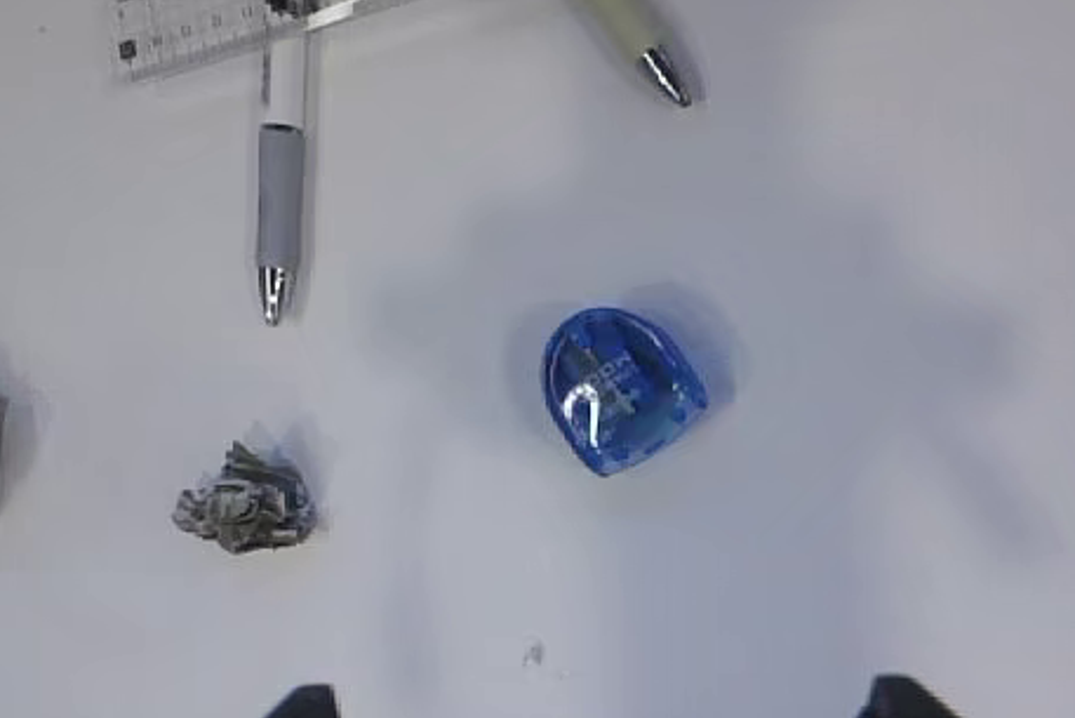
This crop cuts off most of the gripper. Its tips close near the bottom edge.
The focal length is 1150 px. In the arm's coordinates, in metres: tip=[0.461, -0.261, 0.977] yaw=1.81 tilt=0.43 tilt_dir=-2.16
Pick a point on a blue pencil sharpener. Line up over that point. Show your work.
Blue pencil sharpener: pixel (626, 391)
Going straight down, the gripper lands at: (787, 493)
Error right in the picture ≈ -0.040 m
Error up in the picture ≈ 0.026 m
Picture right, in the arm's axes = (cos(yaw), sin(yaw)) = (cos(1.81), sin(1.81)) = (-0.237, 0.972)
Picture up, in the arm's axes = (-sin(yaw), cos(yaw)) = (-0.972, -0.237)
Move = error right × picture right + error up × picture up = -0.040 × (-0.237, 0.972) + 0.026 × (-0.972, -0.237) = (-0.016, -0.045) m
Target = tip + move = (0.461, -0.261) + (-0.016, -0.045) = (0.445, -0.306) m
Length of the move = √((-0.016)² + (-0.045)²) = 0.048 m
Lined up before the move (within 0.02 m)? 0.048 ≥ 0.02, so no
